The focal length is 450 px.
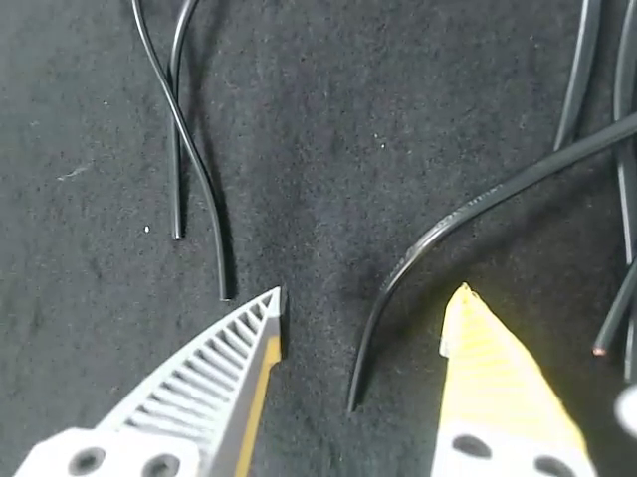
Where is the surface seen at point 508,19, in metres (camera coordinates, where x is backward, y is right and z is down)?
(-0.134, 0.059, -0.063)

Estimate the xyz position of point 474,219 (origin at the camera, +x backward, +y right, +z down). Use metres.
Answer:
(-0.132, 0.048, -0.004)

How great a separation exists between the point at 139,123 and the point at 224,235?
0.196 feet

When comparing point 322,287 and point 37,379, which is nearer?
point 322,287

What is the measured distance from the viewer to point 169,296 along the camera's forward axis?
165 millimetres

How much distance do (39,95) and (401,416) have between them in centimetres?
19.7

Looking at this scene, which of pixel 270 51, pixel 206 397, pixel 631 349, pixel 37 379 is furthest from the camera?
pixel 37 379

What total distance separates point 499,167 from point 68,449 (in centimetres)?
12.2

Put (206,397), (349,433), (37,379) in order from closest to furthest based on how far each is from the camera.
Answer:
(206,397) → (349,433) → (37,379)

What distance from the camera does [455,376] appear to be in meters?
0.093

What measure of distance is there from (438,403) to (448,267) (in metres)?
0.039

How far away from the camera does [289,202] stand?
15.3cm

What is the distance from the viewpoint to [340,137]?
14.9 centimetres

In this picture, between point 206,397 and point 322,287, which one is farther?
point 322,287

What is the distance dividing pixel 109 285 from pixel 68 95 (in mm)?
85

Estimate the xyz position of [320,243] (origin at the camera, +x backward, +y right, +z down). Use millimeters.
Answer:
(-147, 4, 4)

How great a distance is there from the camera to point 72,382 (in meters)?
0.177

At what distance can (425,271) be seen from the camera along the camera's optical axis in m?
0.135

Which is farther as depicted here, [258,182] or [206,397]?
[258,182]

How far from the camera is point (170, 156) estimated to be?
0.171 metres

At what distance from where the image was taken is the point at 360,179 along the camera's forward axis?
145 millimetres

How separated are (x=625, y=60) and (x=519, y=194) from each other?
0.045 meters

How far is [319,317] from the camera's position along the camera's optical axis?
0.475ft
